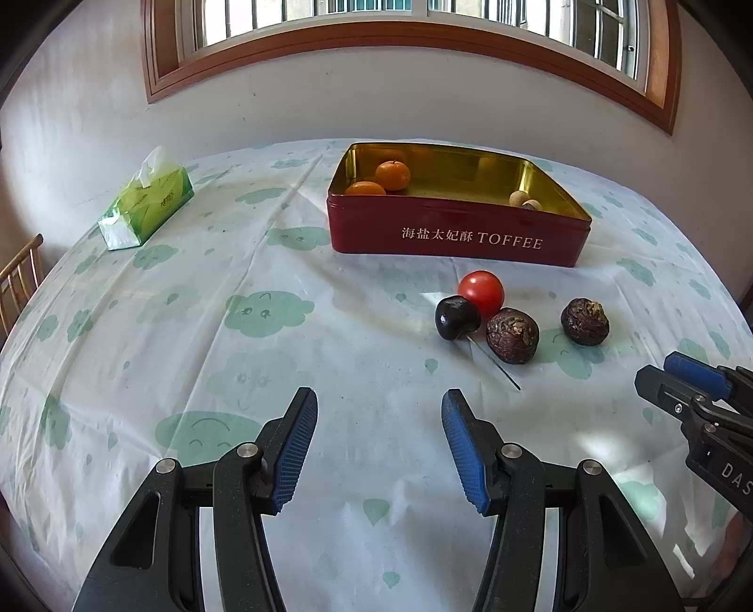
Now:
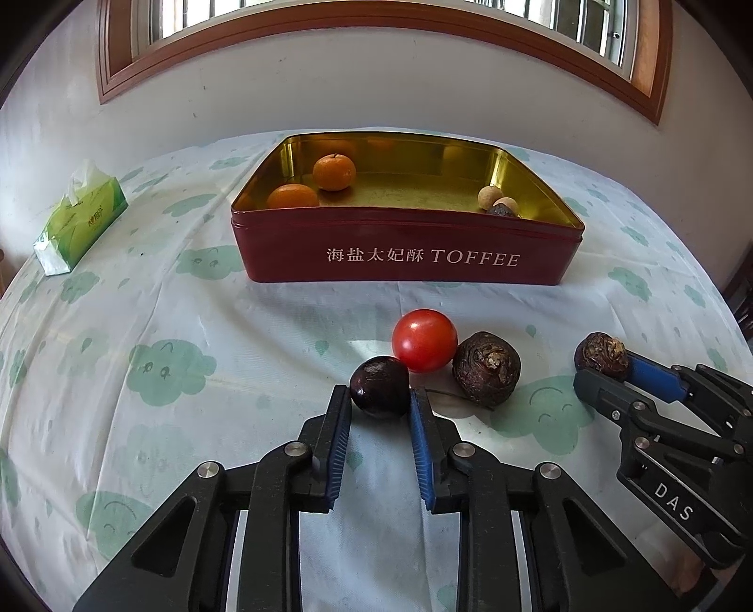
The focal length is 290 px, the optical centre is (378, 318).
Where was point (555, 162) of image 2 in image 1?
[575, 172]
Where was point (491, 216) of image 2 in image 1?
[522, 209]
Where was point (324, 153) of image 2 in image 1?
[383, 159]
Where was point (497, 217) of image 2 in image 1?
[526, 210]
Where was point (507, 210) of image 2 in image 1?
[533, 208]
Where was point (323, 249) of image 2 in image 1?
[399, 227]
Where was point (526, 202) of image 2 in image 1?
[548, 203]
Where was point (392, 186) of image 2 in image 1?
[438, 189]
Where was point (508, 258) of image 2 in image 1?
[533, 241]
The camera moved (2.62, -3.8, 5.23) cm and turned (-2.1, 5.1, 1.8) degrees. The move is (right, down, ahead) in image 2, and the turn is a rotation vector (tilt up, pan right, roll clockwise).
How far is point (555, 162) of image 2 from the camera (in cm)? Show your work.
Same point in image 1: (575, 172)
Lens distortion: too large to triangulate
Estimated depth ≈ 41.7 cm
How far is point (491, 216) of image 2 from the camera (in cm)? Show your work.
Same point in image 1: (522, 209)
Lens distortion: too large to triangulate
Estimated depth ≈ 14.7 cm
